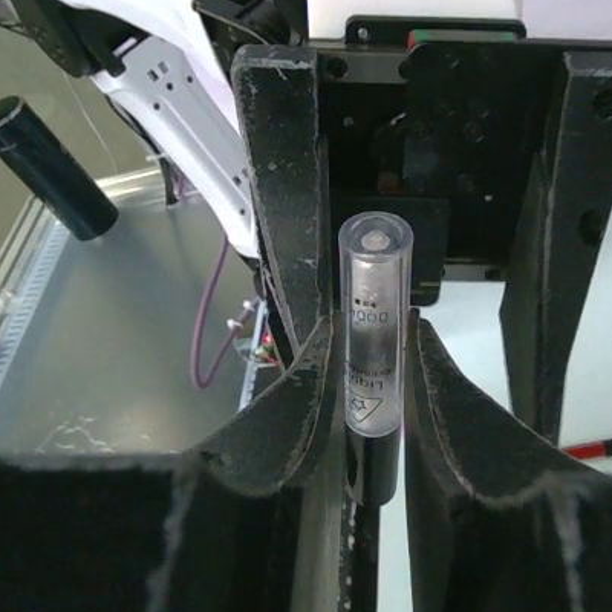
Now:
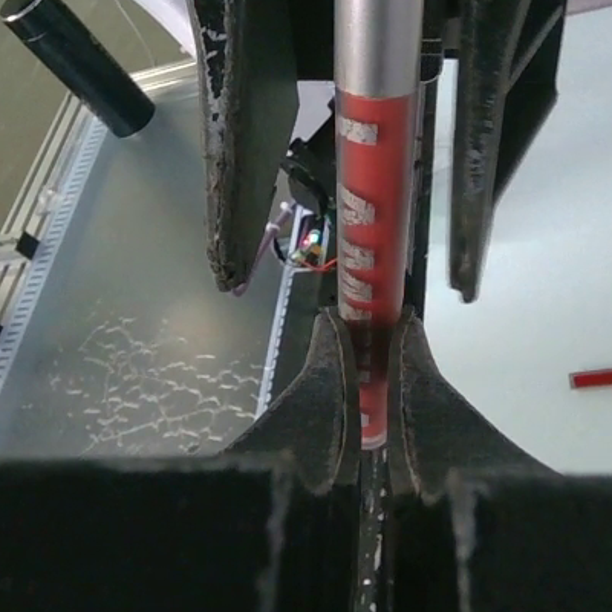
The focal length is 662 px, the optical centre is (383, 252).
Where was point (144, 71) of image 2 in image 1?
[108, 178]
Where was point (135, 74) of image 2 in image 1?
[100, 180]
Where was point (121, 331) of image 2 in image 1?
[81, 431]
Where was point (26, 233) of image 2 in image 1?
out of view
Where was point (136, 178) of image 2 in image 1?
[99, 280]
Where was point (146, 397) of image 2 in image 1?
hidden
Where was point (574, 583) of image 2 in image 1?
on the gripper
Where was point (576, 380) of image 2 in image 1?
hidden
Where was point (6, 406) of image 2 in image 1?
out of view
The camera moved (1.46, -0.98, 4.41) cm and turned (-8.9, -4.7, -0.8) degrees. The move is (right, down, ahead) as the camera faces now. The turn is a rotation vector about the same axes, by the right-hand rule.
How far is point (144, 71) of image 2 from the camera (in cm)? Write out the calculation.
Same point in image 1: (108, 178)
Lens distortion: small
Corrected for the turn = (108, 178) rotated by (8.9, 4.7, 0.8) degrees = (164, 72)
Disparity in x = 164 - 144 = 20 px
Pixels from centre = 164 - 383 = -219 px
Depth = (focal length * move right - pixels from centre * move ahead) / disparity = (662 * 1.46 - (-219) * 4.41) / 20 = (966.52 - (-965.79)) / 20 = 1932.31 / 20 = 96.6 cm
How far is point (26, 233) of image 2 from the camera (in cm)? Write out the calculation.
Same point in image 1: out of view, so can't triangulate
Estimated depth: about 83.0 cm
